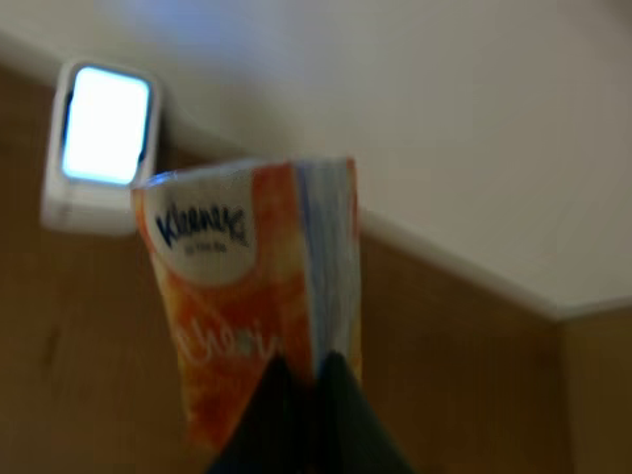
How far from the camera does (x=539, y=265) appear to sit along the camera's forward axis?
64.5 cm

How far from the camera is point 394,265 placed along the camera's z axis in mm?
633

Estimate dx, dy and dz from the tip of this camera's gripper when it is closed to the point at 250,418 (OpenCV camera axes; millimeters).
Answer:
(-7, -6, -28)

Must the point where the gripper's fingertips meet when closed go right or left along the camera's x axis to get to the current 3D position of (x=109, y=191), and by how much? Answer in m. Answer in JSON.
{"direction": "left", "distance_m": 0.186}

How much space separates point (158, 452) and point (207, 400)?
0.344m

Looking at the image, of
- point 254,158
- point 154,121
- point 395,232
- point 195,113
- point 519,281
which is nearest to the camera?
point 154,121

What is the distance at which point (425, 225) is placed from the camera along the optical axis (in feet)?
1.991

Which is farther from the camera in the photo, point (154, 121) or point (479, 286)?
point (479, 286)

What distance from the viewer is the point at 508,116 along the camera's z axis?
437 mm

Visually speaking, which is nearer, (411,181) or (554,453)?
(411,181)

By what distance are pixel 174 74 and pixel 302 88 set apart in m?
0.132

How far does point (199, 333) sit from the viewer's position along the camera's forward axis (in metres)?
0.099

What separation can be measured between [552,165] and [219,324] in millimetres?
488

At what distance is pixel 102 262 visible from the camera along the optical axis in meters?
0.419

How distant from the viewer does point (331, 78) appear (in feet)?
1.382

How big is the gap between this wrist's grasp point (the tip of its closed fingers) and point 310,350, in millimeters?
13

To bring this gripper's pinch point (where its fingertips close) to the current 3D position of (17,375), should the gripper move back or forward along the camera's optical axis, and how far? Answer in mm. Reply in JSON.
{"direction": "forward", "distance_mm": 257}

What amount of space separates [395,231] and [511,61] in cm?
28.6

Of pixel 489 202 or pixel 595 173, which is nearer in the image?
pixel 595 173

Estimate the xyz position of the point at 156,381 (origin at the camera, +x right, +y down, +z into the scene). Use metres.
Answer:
(-0.155, 0.140, 0.408)

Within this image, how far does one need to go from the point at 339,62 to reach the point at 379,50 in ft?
0.129

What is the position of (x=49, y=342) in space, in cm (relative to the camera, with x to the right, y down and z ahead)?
(-23.9, 9.5, 37.1)

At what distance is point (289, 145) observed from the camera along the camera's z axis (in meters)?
0.500

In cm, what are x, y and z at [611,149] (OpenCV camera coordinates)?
(30.9, -9.2, 45.5)

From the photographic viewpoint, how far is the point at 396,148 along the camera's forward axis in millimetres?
486

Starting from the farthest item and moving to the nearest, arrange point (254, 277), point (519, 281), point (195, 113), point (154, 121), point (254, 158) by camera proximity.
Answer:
point (519, 281)
point (254, 158)
point (195, 113)
point (154, 121)
point (254, 277)

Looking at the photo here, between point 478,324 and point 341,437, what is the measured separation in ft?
2.236
